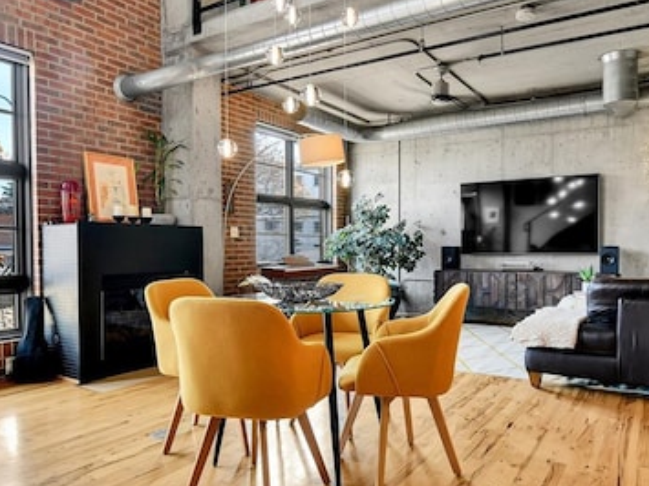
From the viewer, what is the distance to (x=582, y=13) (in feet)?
15.1

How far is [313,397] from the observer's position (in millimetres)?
2261

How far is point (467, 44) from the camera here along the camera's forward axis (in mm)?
5550

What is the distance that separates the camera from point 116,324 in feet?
14.9

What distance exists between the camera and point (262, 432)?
211 cm

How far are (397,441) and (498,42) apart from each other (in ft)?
14.2

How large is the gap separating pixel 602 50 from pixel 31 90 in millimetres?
5590

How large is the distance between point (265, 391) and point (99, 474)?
3.60 feet

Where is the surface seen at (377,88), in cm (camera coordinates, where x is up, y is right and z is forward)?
(206, 72, 721)

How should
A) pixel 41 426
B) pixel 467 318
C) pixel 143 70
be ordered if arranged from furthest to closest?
1. pixel 467 318
2. pixel 143 70
3. pixel 41 426

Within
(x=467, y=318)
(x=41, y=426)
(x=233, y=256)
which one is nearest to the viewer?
(x=41, y=426)

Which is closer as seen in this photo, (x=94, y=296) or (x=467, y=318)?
(x=94, y=296)

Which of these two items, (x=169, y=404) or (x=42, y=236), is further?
(x=42, y=236)

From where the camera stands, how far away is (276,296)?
288 centimetres

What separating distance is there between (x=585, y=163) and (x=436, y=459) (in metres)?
5.87

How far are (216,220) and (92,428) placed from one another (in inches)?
107

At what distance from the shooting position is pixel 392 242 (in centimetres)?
743

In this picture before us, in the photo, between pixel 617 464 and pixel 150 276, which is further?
pixel 150 276

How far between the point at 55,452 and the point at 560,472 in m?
2.57

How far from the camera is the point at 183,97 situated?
213 inches

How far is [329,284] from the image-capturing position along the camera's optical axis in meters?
3.09

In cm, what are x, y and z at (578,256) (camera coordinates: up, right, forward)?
(-20, 350, 722)

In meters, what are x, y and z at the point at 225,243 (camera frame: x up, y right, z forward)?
(-0.02, -1.15, 6.28)
